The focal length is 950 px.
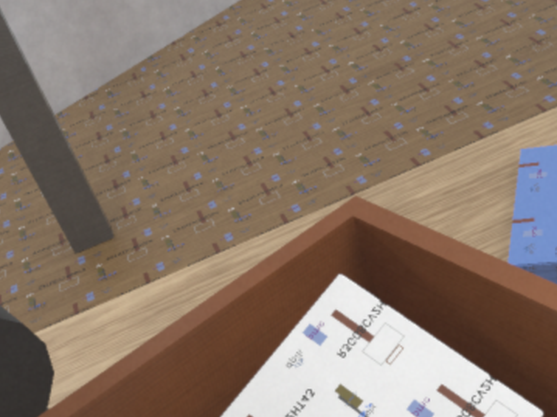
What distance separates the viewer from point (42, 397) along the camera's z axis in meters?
0.57

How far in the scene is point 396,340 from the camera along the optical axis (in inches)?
13.83

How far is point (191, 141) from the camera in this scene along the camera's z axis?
296.5cm

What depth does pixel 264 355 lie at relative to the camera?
0.44m

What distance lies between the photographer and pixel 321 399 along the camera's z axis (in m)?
0.35
